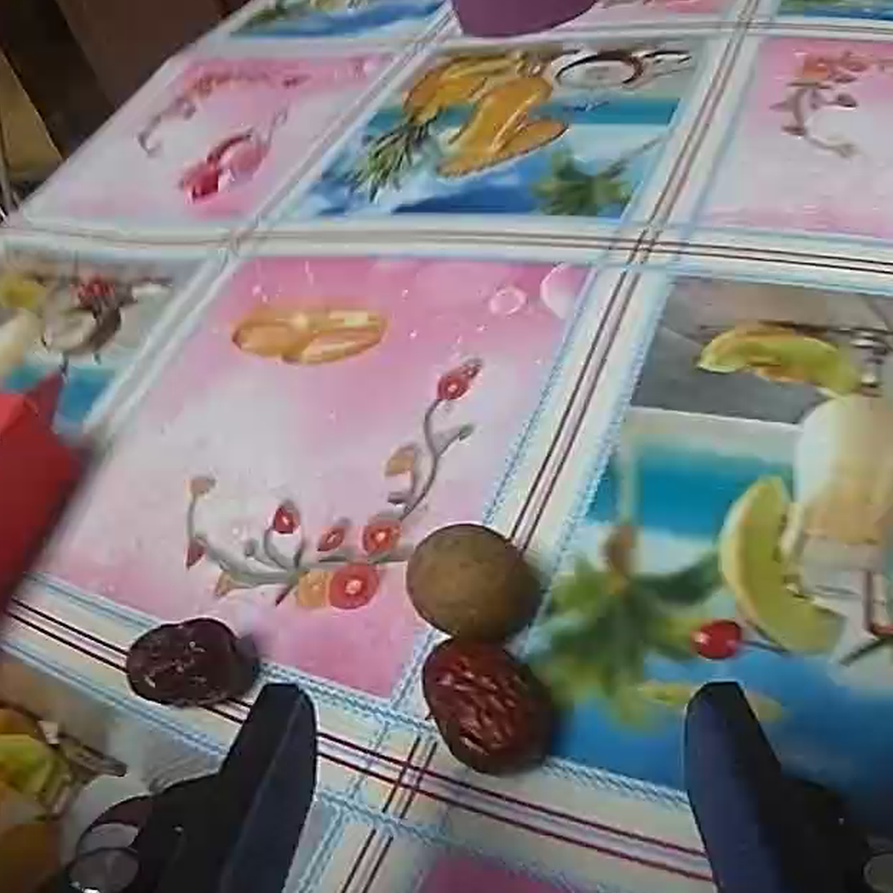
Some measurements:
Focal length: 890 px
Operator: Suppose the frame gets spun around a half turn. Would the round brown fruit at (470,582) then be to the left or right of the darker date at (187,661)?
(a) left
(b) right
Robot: a
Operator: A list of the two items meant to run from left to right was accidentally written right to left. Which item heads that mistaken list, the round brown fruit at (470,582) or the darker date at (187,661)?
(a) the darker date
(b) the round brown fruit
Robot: b
